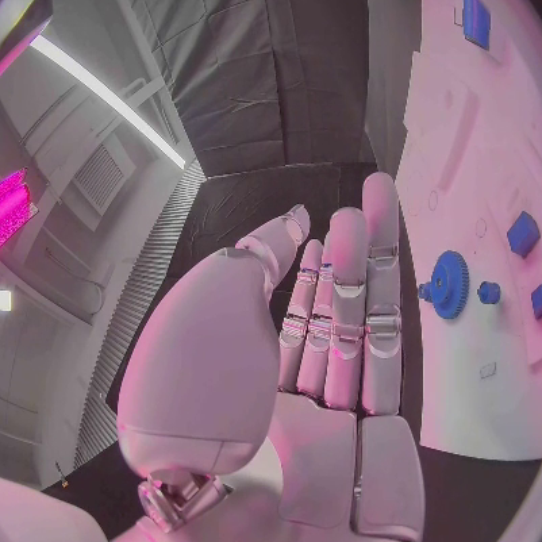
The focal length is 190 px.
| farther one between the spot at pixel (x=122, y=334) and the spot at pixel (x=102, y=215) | the spot at pixel (x=102, y=215) |
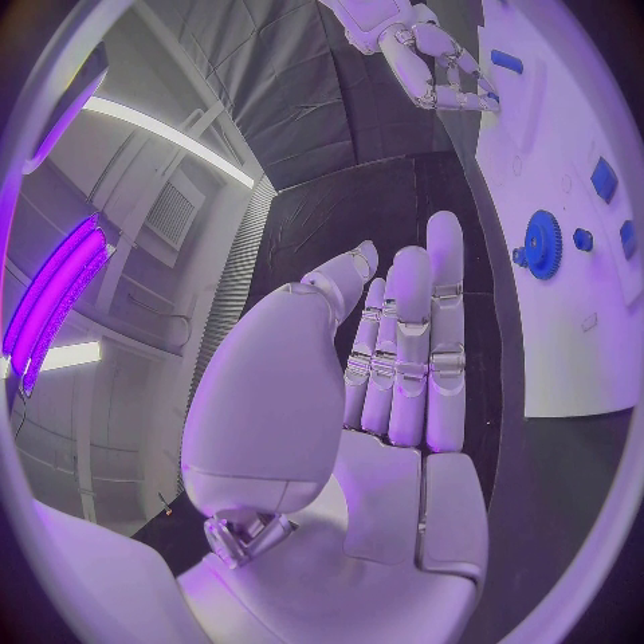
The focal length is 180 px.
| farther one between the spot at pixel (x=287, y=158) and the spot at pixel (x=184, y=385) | the spot at pixel (x=184, y=385) |
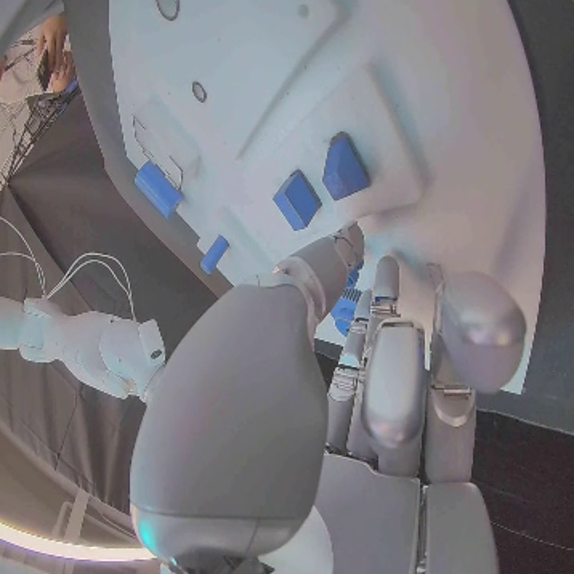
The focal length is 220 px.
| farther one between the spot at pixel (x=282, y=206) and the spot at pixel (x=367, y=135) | the spot at pixel (x=282, y=206) |
